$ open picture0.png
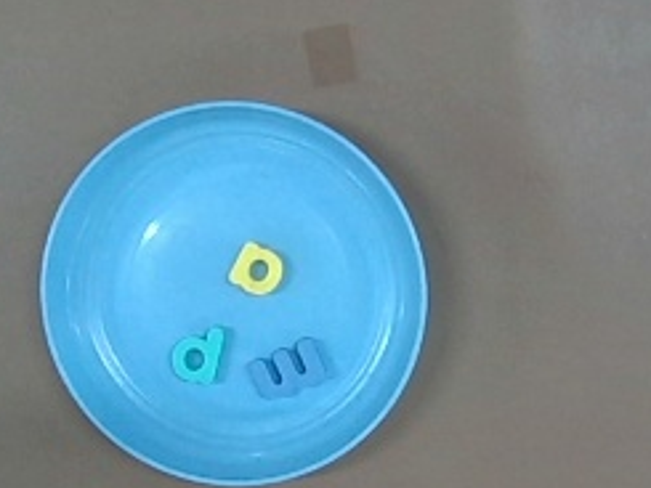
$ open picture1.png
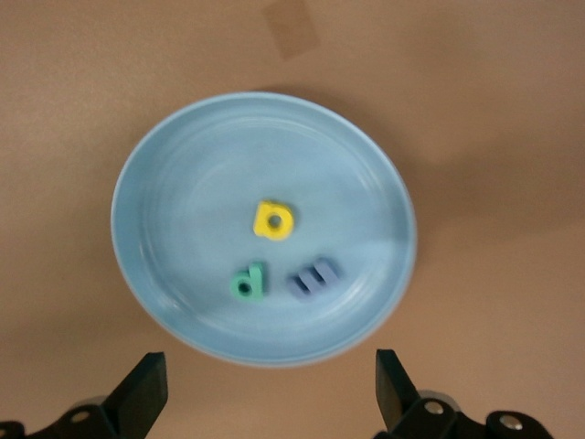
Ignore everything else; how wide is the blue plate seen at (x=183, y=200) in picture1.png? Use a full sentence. The physical width of the blue plate seen at (x=183, y=200) in picture1.png comes out to 195 millimetres.
